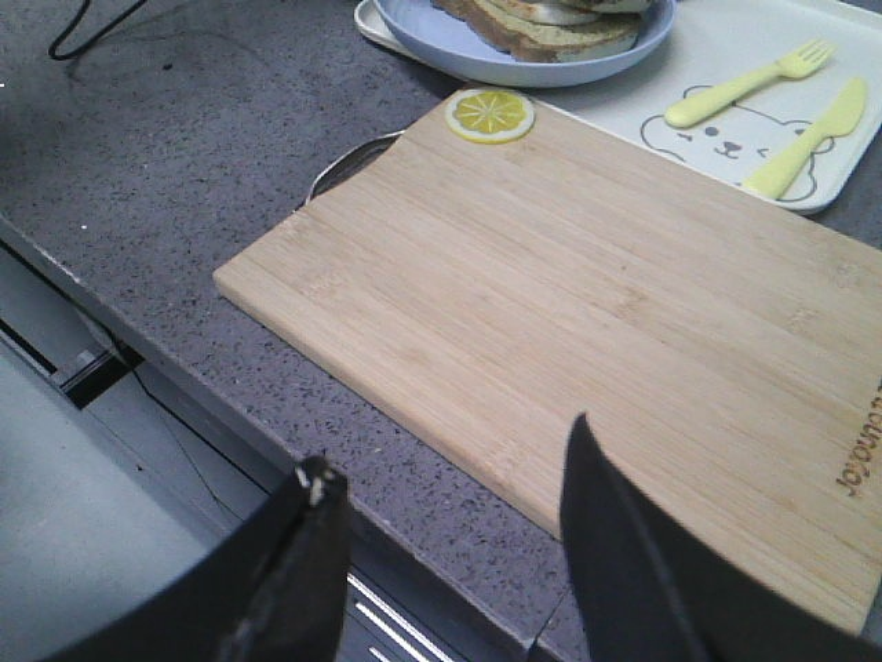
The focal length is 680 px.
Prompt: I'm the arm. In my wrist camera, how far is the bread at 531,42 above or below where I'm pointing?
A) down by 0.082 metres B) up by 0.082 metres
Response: B

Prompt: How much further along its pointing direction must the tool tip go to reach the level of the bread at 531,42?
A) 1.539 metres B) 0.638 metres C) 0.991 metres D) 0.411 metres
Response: D

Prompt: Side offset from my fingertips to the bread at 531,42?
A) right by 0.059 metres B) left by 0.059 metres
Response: A

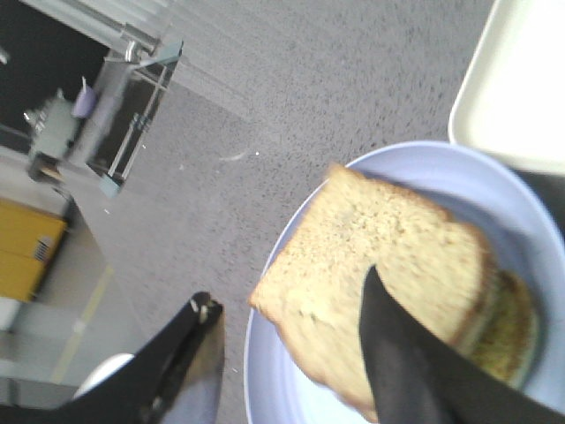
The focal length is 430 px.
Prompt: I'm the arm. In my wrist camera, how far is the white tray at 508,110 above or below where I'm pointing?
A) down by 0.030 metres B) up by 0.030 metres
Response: B

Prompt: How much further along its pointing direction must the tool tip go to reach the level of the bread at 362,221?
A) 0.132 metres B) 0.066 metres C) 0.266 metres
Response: A

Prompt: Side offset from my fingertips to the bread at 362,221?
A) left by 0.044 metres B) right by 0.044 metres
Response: B

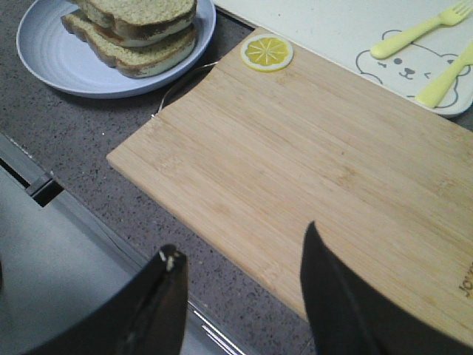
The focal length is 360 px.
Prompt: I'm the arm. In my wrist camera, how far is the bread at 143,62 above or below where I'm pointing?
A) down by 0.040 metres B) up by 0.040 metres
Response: B

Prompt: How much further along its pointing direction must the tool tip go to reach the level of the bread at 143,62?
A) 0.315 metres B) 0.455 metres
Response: A

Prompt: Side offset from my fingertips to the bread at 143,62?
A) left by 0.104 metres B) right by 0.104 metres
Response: A

